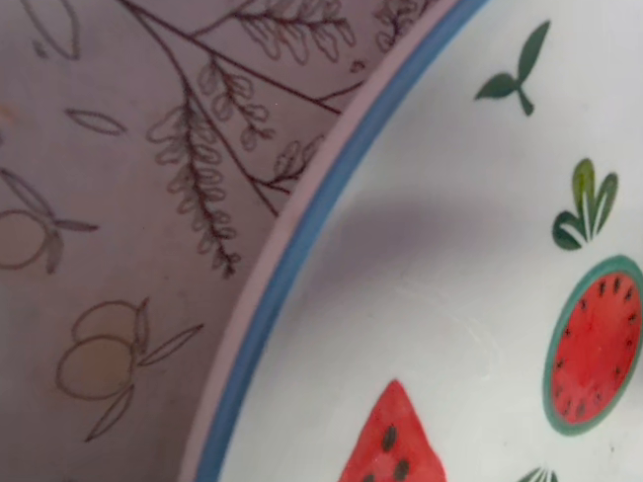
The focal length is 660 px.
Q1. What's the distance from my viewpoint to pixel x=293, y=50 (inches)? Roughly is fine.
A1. 4 inches

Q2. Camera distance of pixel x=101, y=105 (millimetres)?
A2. 90 millimetres

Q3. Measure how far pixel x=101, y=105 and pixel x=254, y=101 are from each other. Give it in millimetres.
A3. 19 millimetres

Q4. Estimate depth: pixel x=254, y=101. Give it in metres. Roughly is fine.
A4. 0.10 metres

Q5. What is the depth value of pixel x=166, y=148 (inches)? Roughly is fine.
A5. 4 inches

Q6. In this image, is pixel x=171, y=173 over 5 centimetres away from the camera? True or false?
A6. true

